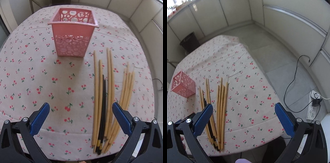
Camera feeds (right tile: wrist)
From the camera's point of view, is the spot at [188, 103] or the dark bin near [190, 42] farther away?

The more distant is the dark bin near [190, 42].

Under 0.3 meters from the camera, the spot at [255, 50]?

no

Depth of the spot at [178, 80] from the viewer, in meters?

Roughly 0.24 meters from the viewpoint.

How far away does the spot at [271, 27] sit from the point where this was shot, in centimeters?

Somewhere near 68 centimeters.

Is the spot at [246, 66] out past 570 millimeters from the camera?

no

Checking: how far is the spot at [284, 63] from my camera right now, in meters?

The camera is 0.60 meters from the spot at [284, 63].

